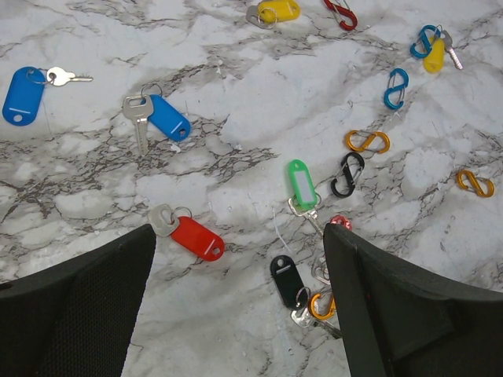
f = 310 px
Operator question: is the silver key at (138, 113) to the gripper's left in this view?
Yes.

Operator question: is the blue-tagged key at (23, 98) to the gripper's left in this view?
Yes.

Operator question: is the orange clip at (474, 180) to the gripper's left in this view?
No.

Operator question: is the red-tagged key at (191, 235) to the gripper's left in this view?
Yes.

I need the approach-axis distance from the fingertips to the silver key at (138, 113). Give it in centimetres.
13.6 cm.

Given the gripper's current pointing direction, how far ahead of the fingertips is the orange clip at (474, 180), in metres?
0.146 m.

